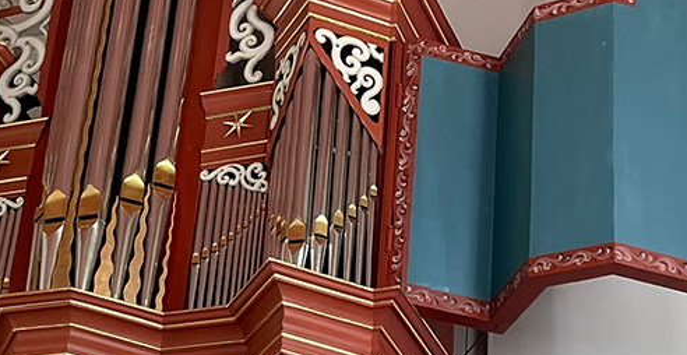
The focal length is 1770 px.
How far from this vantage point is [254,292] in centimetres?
651

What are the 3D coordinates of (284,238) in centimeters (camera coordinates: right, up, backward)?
(-23, -23, -674)

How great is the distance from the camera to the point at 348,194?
6904 mm

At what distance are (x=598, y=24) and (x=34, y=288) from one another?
246 cm

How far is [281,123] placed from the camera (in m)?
7.15

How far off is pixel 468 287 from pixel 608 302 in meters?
0.98

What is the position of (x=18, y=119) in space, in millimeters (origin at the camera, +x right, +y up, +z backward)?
(-1458, 262, -7895)

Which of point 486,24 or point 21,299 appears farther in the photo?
point 486,24

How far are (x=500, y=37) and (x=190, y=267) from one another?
228 cm

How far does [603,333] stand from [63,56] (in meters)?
2.63

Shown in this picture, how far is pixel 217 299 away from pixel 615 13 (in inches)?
76.5

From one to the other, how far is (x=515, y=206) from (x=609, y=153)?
0.43 meters

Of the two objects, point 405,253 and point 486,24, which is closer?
point 405,253

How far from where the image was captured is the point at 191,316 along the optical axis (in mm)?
6745

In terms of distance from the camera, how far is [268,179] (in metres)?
7.11

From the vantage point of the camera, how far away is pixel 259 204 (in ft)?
23.2

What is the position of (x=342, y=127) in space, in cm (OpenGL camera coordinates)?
(0, 20, -706)

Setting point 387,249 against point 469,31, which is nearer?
point 387,249

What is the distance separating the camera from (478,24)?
28.3 feet

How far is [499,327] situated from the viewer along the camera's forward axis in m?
6.99

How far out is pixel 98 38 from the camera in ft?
25.1
